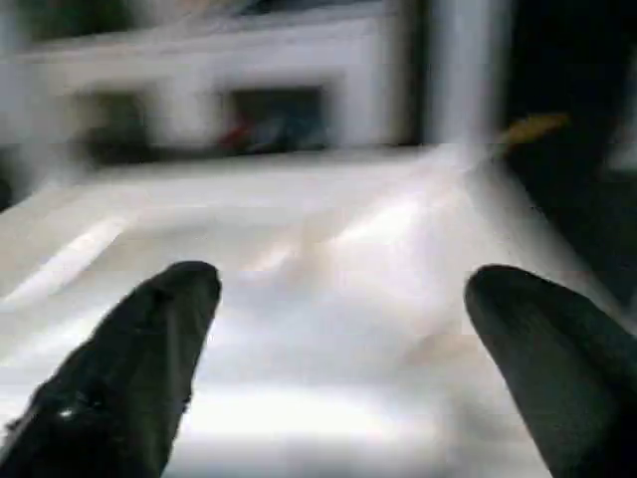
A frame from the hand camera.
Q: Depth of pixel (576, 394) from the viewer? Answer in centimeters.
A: 6.5
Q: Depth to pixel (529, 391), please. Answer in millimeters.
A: 78
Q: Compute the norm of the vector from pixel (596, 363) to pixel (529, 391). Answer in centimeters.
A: 1.9
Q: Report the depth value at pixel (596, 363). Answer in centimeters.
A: 6.2
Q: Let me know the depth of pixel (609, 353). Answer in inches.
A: 2.5
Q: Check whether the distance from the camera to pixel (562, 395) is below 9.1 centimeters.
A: Yes.
